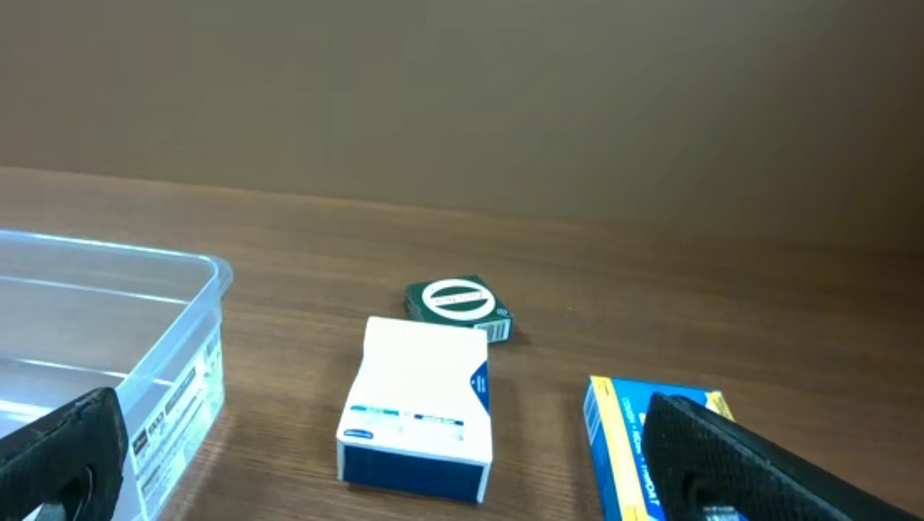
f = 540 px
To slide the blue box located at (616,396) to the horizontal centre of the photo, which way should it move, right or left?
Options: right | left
left
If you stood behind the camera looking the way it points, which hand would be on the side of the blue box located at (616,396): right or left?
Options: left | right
right
